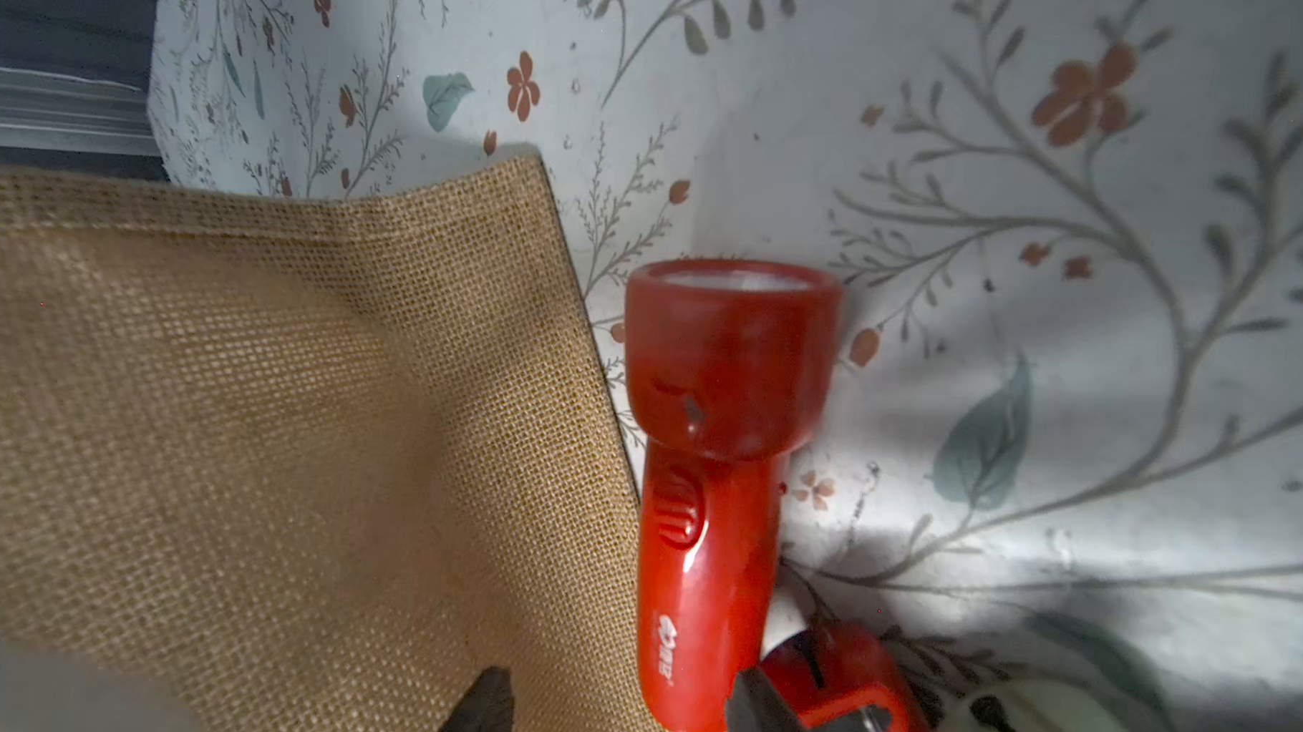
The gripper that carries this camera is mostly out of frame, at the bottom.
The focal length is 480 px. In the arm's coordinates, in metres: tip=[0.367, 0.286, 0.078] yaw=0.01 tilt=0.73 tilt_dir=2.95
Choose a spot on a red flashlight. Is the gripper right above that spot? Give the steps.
Red flashlight: at (703, 484)
Spot straight below the gripper: (709, 617)
Offset right in the picture ~ -0.005 m
Offset up in the picture ~ 0.032 m
Picture right, in the arm's axes = (cos(yaw), sin(yaw)) = (cos(0.01), sin(0.01)) = (1.000, 0.010)
Picture up, in the arm's axes = (-sin(yaw), cos(yaw)) = (-0.010, 1.000)
Move = offset right * picture right + offset up * picture up = -0.005 * (1.000, 0.010) + 0.032 * (-0.010, 1.000) = (-0.005, 0.032) m
Goal = tip + move = (0.367, 0.286) + (-0.005, 0.032) = (0.362, 0.318) m
Length of the move = sqrt((-0.005)**2 + 0.032**2) = 0.032 m
Lined up (within 0.02 m)? 0.032 >= 0.02, so no
